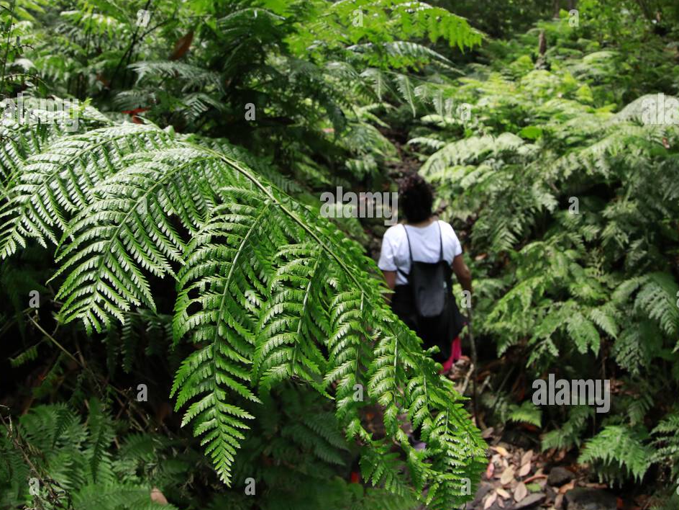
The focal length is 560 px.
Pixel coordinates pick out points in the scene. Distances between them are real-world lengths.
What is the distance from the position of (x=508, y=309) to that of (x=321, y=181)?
5.91ft

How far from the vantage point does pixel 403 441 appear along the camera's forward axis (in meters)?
1.25

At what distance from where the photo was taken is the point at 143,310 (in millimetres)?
2085

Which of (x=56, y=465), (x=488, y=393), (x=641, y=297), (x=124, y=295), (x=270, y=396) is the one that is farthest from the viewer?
(x=488, y=393)

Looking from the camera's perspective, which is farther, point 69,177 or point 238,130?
point 238,130

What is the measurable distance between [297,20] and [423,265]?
1.68 metres

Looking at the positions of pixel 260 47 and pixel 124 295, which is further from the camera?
pixel 260 47

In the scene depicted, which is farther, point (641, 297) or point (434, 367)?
point (641, 297)

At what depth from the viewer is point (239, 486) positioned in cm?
237

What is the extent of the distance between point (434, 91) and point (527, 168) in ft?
9.15

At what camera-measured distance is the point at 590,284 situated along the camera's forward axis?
14.0 feet

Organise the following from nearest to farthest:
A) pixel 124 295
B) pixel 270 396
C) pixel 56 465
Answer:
pixel 124 295 < pixel 56 465 < pixel 270 396

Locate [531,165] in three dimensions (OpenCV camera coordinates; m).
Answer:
(1.77, -0.83, 5.11)

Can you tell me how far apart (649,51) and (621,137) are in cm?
252

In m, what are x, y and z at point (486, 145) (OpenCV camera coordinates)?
(1.47, -1.10, 5.53)

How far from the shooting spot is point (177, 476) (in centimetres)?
220

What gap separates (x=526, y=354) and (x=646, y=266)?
1.16 m

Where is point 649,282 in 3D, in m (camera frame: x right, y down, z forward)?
(2.21, 0.20, 3.94)

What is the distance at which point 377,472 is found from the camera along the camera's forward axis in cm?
130

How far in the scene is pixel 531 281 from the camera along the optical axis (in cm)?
444

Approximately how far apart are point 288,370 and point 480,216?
4.46 metres

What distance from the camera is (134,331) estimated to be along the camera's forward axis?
205 cm

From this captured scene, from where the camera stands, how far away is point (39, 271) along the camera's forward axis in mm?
1953
